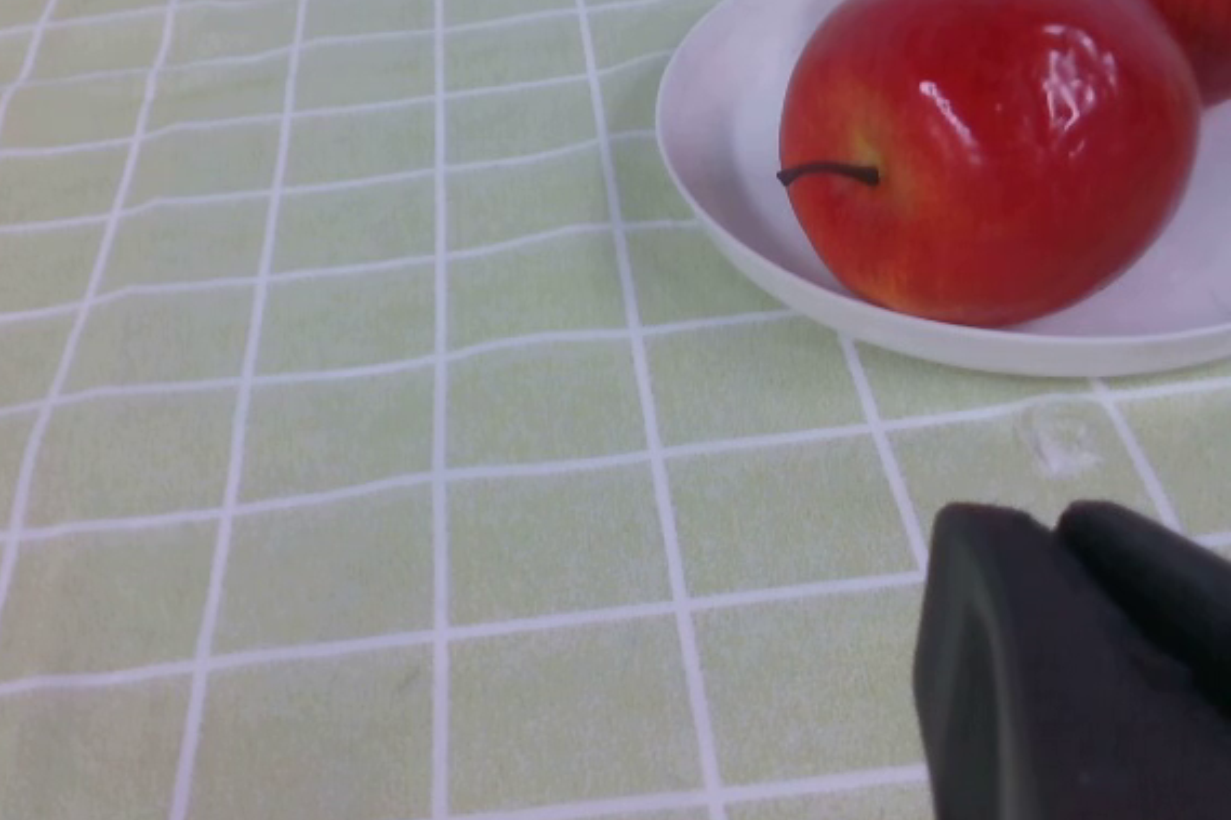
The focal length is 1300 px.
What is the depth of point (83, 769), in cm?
25.0
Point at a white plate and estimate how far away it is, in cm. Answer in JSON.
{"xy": [1160, 316], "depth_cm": 29.4}
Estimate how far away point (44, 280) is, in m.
0.369
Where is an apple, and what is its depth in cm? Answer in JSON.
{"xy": [987, 124], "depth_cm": 25.0}
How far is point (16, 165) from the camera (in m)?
0.418
